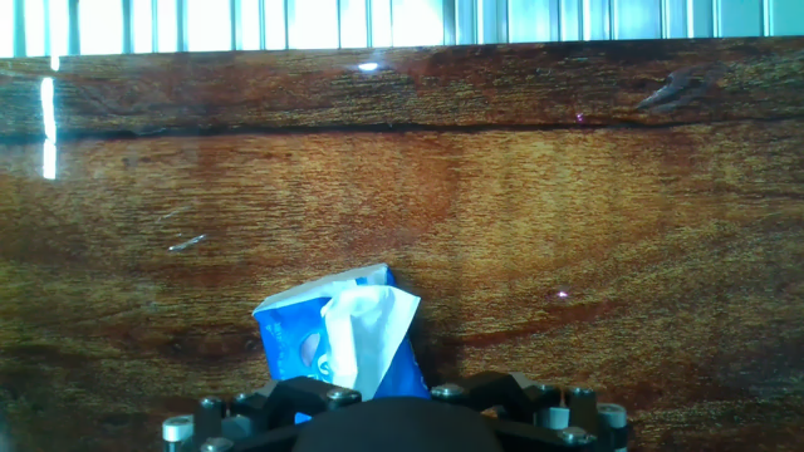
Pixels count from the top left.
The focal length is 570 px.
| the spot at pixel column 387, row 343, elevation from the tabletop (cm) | 5.5 |
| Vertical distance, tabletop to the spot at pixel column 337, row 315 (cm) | 5.6 |
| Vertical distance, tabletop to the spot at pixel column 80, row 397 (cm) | 0.0 |
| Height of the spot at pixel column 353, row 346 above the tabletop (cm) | 6.6 |
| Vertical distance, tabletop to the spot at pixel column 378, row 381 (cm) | 5.6 |
